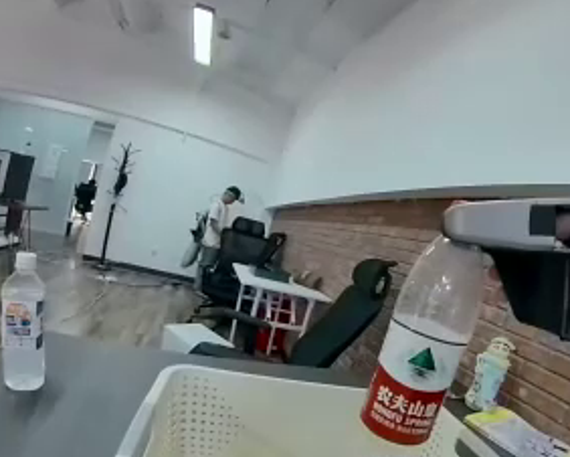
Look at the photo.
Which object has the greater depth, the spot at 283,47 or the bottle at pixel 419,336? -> The spot at 283,47.
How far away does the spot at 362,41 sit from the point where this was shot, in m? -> Roughly 2.925 m.
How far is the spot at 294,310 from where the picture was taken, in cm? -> Roughly 202.4 cm.
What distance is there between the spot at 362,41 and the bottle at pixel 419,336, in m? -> Roughly 3.418 m.
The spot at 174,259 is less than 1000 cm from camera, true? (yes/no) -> Yes.
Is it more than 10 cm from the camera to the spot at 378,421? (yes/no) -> Yes.
